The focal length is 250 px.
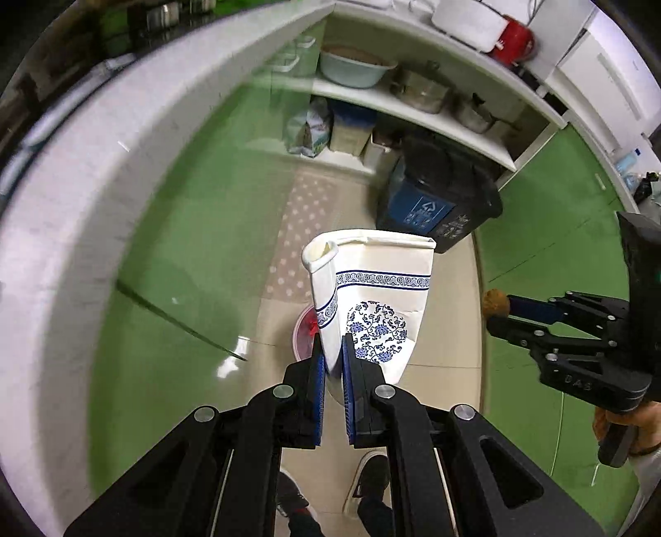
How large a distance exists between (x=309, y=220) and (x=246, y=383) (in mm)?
647

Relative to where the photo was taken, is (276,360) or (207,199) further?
(276,360)

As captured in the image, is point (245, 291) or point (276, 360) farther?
point (276, 360)

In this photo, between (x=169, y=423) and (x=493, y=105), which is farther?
(x=493, y=105)

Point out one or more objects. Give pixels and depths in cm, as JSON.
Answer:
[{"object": "cup", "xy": [372, 298], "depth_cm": 13.7}]

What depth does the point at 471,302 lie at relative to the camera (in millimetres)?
1017

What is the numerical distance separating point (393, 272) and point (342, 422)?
760 mm

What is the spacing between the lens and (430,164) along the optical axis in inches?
28.87

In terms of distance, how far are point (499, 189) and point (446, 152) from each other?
38.9 centimetres

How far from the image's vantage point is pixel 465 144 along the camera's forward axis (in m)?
0.800

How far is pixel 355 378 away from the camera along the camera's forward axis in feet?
0.287

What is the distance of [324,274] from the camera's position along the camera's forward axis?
94 millimetres

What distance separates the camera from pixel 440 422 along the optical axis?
0.068 meters

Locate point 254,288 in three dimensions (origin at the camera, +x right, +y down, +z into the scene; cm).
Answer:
(-19.6, 2.2, 61.2)

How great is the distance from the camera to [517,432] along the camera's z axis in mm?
601

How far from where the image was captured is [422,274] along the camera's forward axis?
5.10 inches

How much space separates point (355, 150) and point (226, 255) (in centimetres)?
92.9

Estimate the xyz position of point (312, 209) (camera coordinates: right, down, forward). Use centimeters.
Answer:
(-8.3, -29.1, 101.9)
